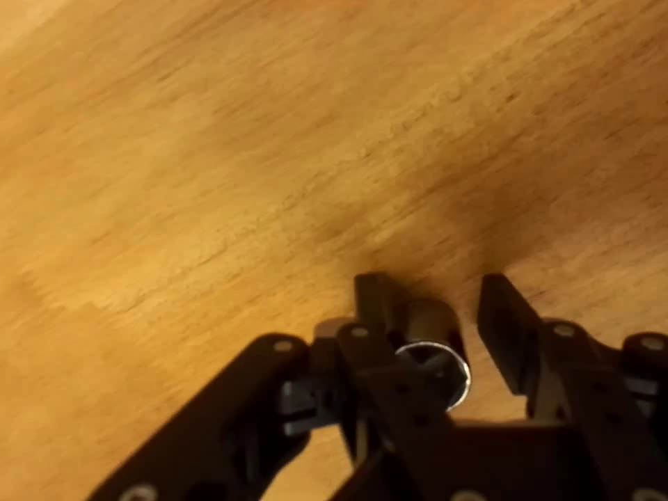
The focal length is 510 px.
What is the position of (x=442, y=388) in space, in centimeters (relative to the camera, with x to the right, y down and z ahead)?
(3.2, 4.1, 15.0)

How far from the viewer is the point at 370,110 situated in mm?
151

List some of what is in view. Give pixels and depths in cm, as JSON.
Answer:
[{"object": "wooden table", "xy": [108, 173], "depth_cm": 16.9}]

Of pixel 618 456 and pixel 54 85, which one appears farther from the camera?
pixel 54 85

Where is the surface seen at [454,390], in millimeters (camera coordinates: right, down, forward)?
(36, 42, 151)

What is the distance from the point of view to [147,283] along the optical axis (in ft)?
0.597

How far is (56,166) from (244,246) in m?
0.067

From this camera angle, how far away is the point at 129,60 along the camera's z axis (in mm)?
155

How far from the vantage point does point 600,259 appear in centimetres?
15.7

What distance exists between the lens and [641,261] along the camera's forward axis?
0.511 ft

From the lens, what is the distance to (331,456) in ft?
0.652

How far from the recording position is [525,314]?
14.0 cm

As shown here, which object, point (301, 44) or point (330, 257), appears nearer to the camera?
point (301, 44)

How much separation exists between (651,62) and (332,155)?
9.2cm

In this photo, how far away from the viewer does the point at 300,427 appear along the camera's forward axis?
117 millimetres

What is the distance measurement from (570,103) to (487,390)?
99mm

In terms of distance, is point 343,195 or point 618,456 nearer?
point 618,456

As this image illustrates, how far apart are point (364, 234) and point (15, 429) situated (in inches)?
6.70
